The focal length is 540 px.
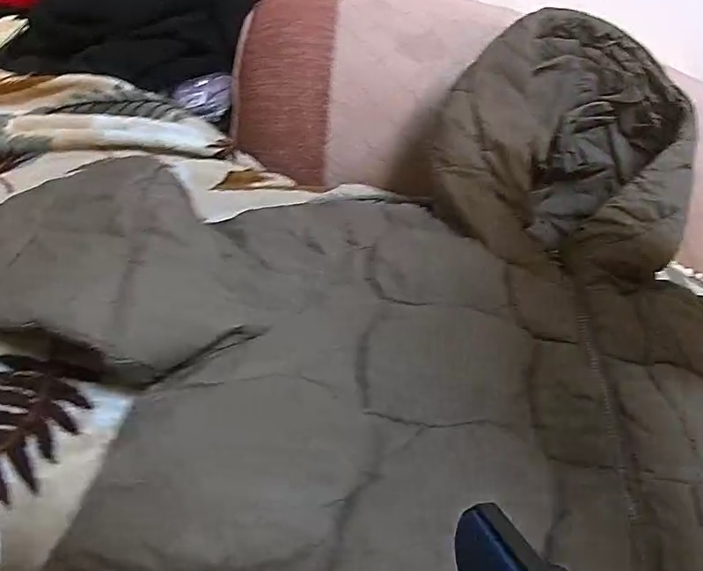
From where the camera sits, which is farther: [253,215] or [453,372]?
[253,215]

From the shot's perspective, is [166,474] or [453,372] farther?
[453,372]

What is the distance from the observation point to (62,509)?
18.8 centimetres

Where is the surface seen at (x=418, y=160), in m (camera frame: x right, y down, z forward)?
(0.071, -0.128, 0.545)

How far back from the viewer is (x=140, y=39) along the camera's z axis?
0.58 m

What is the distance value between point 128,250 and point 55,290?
0.04 metres

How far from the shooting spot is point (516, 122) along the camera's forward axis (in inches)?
17.22

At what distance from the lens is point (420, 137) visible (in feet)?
1.76

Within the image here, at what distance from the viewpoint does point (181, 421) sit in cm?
21.5

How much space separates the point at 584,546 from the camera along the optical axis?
0.21 m

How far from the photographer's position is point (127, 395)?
0.829 ft

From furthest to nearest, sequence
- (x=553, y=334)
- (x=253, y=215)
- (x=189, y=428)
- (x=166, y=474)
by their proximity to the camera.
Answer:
(x=253, y=215), (x=553, y=334), (x=189, y=428), (x=166, y=474)

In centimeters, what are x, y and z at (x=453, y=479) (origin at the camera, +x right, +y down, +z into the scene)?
(4.7, 8.2, 22.3)

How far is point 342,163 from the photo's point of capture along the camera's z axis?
21.84 inches

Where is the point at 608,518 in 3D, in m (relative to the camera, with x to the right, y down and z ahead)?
(0.131, 0.105, 0.225)

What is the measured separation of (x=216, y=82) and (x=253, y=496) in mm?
523

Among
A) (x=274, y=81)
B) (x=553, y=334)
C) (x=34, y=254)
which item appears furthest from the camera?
(x=274, y=81)

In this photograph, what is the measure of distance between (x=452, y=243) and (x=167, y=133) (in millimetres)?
299

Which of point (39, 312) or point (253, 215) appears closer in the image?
point (39, 312)

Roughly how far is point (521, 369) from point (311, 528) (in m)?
0.17

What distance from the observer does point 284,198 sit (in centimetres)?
49.2

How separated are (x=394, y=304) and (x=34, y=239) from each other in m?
0.21

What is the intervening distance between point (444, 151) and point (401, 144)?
0.11 metres
